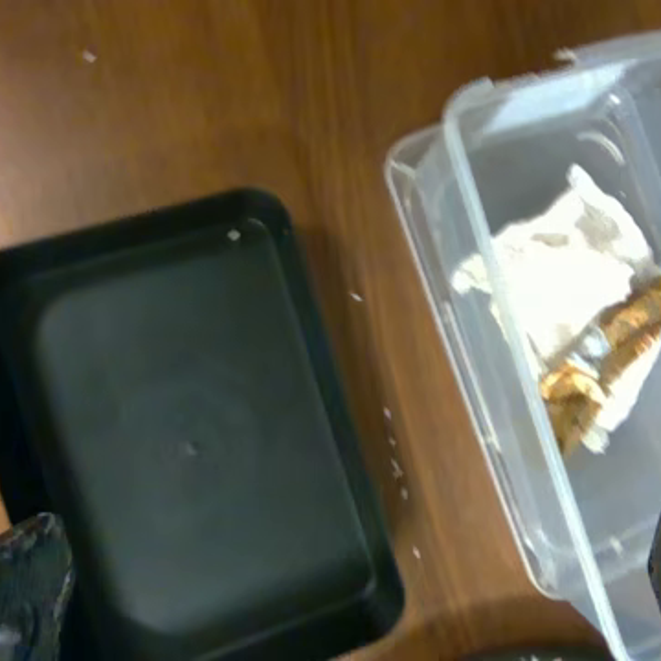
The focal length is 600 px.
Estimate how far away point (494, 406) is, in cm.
39.7
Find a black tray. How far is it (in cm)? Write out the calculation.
Pixel: (134, 324)
Opposite edges: (7, 502), (342, 398)
Span in the image = √((342 − 7)² + (502 − 398)²) = 351 px
Physical span ≈ 19.4 cm
Depth = focal length × physical span / span in the image = 600 × 19.4 / 351 = 33.2 cm
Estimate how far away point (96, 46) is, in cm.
35.9
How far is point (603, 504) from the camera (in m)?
0.414
